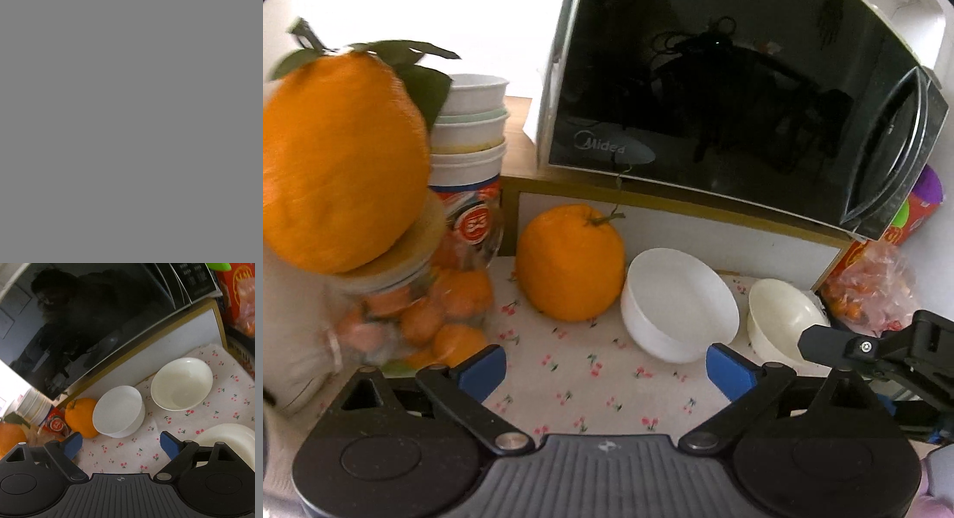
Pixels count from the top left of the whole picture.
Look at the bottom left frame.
[request] Between the cherry-print table at x=225, y=412 and the black microwave at x=85, y=328, which is further from where the shot was taken?
Options: the black microwave | the cherry-print table
[reply] the black microwave
[request] Which is farther from the spot the photo was taken from, the point at x=152, y=453 or the point at x=167, y=322?
Options: the point at x=152, y=453 | the point at x=167, y=322
[reply] the point at x=167, y=322
[request] How far does the camera sit from the straight-sided white ceramic bowl at x=119, y=411?
Options: 31.3cm | 14.7cm
[reply] 31.3cm
[request] Is the point at x=19, y=456 more in the foreground than the wider cream bowl at x=181, y=384?
Options: Yes | No
[reply] Yes
[request] What is the distance between the camera and the large orange fruit at x=81, y=417?
Options: 29.7cm | 14.1cm | 6.7cm
[reply] 29.7cm
[request] Looking at this photo, what's the depth of the point at x=79, y=344?
Options: 25.1cm | 12.1cm | 5.8cm | 2.8cm
[reply] 25.1cm
[request] Please estimate how far the large orange fruit at x=81, y=417 lies from the cherry-print table at x=225, y=412.
Options: 8.0cm | 14.9cm | 27.6cm | 51.2cm
[reply] 27.6cm
[request] How much distance separates the camera from the point at x=73, y=316?
Options: 21.7cm | 11.4cm
[reply] 21.7cm
